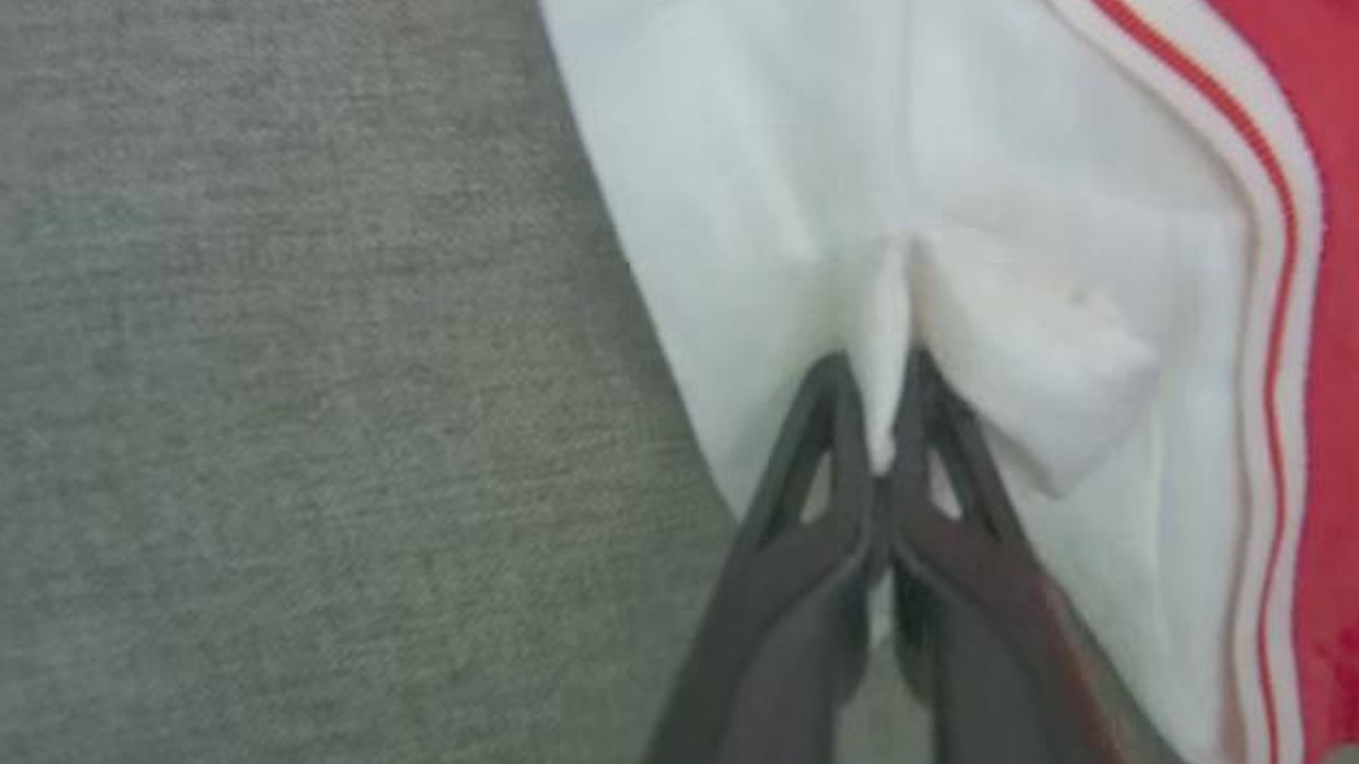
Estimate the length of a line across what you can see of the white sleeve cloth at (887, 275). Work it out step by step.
Physical size: about 6.6 cm
Opposite edges: (683, 388), (1173, 117)
Apparent size = sqrt((1173 - 683)^2 + (388 - 117)^2) = 560 px
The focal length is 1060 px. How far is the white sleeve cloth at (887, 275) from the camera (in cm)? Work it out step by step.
Distance = focal length * physical size / apparent size = 1060 * 6.6 / 560 = 12.5 cm
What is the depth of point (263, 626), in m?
0.11
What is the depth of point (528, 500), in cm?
11.4
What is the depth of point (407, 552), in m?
0.11
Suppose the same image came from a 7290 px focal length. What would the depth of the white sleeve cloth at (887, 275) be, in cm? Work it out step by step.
Distance = focal length * physical size / apparent size = 7290 * 6.6 / 560 = 85.9 cm
